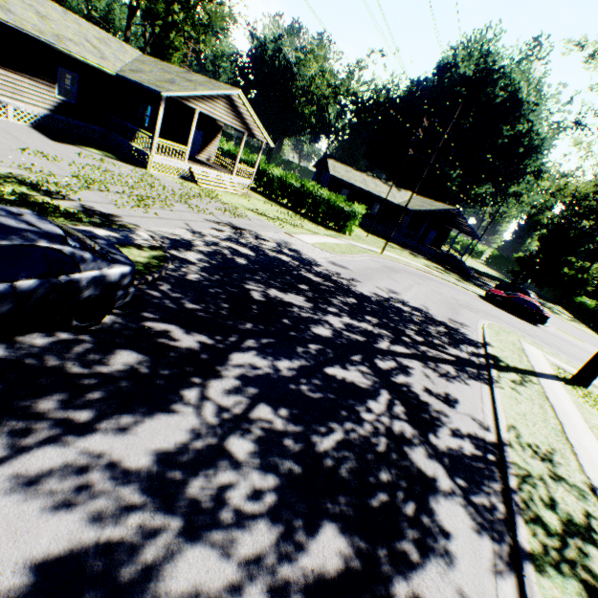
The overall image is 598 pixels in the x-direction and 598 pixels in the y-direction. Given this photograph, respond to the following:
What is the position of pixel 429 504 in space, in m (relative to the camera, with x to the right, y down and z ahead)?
(2.14, 3.39, 5.05)

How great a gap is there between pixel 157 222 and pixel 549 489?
13.9 meters

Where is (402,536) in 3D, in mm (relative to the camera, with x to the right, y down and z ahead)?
(1473, 3390, 4372)

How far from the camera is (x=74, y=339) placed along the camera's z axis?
5.17 metres

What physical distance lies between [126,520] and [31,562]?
2.55ft

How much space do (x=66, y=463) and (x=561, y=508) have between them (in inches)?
339

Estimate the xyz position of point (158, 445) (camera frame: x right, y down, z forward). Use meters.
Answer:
(-1.91, 1.98, 4.12)

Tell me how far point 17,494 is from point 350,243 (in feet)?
78.3

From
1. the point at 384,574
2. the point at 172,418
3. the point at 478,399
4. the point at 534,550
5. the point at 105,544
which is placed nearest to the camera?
the point at 105,544

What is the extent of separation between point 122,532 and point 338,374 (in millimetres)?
5079

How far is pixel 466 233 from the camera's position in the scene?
4051cm

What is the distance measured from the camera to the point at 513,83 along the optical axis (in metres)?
48.4

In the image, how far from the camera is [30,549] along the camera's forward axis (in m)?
2.79

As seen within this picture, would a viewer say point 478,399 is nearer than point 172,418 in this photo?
No

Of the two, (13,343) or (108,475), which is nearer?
(108,475)

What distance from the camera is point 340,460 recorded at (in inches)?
201

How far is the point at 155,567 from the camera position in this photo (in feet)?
9.90

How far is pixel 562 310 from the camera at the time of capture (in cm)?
4939

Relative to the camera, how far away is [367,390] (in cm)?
727

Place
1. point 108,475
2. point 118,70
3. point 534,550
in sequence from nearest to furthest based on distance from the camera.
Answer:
point 108,475 < point 534,550 < point 118,70

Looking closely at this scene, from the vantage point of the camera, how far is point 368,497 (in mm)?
4722

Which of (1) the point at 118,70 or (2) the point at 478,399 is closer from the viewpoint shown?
(2) the point at 478,399

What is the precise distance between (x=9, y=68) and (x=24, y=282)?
19.6 metres
